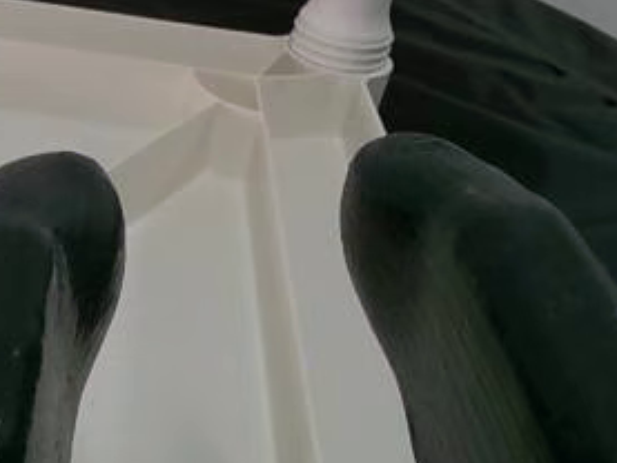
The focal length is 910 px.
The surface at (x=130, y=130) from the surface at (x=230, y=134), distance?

4.0 cm

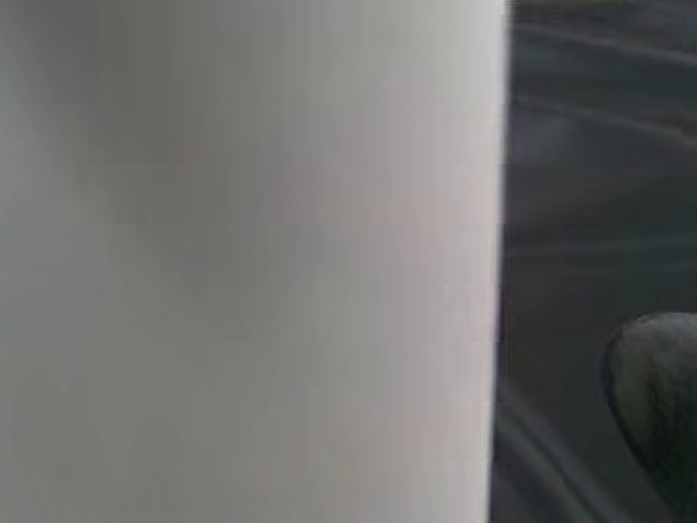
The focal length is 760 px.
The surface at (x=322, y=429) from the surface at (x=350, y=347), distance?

0.7 cm

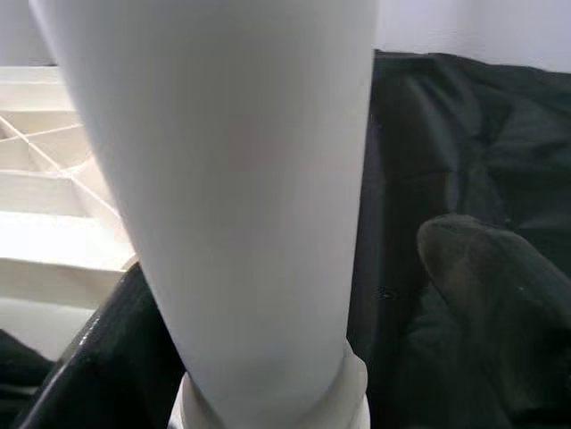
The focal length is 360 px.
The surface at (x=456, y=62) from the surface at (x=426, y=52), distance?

3.6 cm

